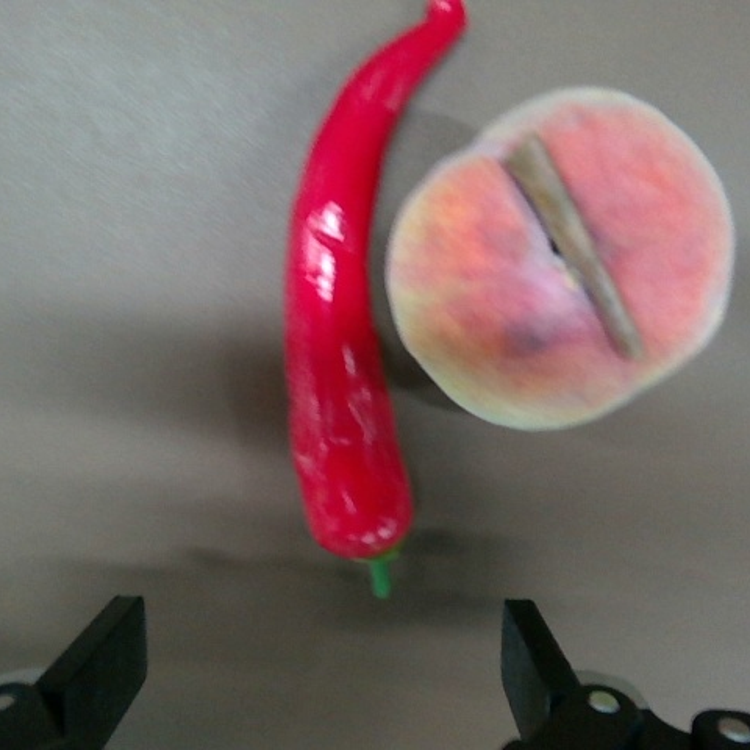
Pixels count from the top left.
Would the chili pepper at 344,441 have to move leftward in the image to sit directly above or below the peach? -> no
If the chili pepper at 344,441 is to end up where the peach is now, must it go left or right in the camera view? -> right
